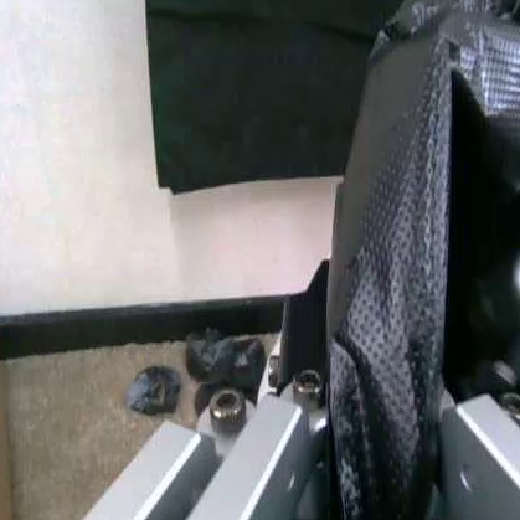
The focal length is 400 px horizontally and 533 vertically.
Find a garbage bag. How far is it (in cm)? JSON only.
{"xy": [154, 391], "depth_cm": 49.6}
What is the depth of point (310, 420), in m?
0.091
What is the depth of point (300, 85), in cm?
34.9
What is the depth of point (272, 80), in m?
0.340
